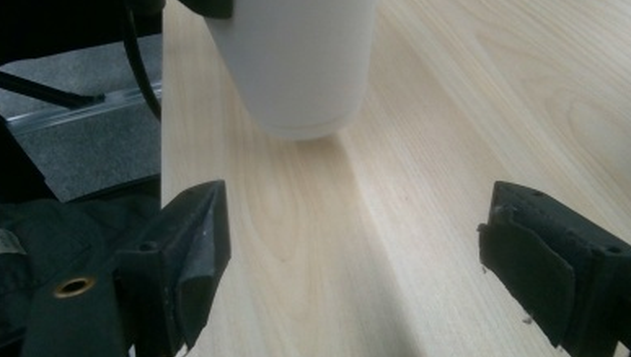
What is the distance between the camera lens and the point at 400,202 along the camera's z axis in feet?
0.62

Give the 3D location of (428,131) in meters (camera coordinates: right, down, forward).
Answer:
(0.069, -0.029, 0.216)

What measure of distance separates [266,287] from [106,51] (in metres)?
1.61

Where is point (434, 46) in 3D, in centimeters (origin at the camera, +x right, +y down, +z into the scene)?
(9.1, -10.1, 26.6)

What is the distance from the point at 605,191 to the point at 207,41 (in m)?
0.29

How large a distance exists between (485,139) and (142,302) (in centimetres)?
20.1

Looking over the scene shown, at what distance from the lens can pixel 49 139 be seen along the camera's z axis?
1.16 meters

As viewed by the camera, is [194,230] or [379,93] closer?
[194,230]

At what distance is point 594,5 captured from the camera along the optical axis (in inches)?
11.00

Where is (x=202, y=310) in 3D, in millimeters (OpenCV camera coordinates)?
(-24, 29, 78)

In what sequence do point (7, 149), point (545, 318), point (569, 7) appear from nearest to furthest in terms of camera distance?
point (545, 318)
point (569, 7)
point (7, 149)

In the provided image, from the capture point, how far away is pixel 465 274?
16.2 centimetres

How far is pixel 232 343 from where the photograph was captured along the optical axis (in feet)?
0.51

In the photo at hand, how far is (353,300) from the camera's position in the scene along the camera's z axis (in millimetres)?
161

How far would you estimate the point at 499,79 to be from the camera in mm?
238

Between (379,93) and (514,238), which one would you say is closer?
(514,238)

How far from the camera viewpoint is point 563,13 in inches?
10.88

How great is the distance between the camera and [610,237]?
6.9 centimetres

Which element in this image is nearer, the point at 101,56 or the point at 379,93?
the point at 379,93

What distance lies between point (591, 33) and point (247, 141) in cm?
26.6

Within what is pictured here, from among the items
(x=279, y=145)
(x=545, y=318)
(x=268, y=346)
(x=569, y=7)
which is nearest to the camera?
(x=545, y=318)

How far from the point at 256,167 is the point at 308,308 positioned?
0.09 metres
